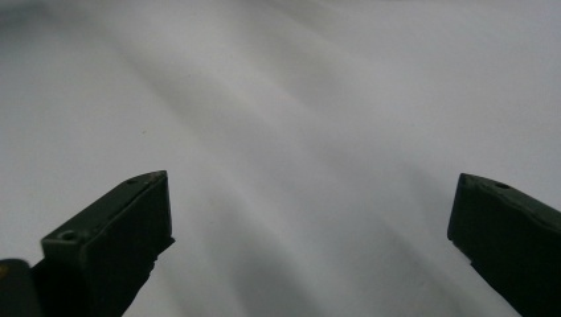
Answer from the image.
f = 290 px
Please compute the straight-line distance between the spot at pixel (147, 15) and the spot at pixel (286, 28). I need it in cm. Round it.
It comes to 12 cm.
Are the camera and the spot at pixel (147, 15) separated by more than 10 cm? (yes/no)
Yes.
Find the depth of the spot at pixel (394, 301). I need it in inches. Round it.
4 in from the camera.
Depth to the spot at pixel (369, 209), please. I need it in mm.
I'd estimate 121 mm.
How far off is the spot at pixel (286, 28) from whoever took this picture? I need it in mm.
Looks like 198 mm.
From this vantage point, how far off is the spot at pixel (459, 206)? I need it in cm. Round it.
Maybe 8 cm.
